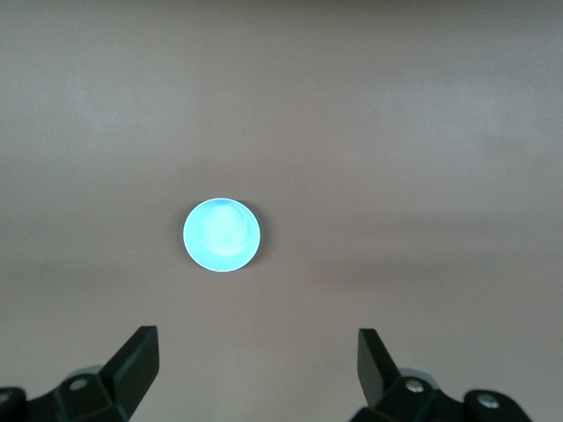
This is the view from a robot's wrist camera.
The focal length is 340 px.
point (434,71) distance to camera (inches) = 21.4
depth at point (25,53) (inches) = 20.2
point (252,119) z-depth (inches) = 21.5
point (33,153) range from camera (inches) = 21.3
distance camera to point (383,327) (inches) = 24.5
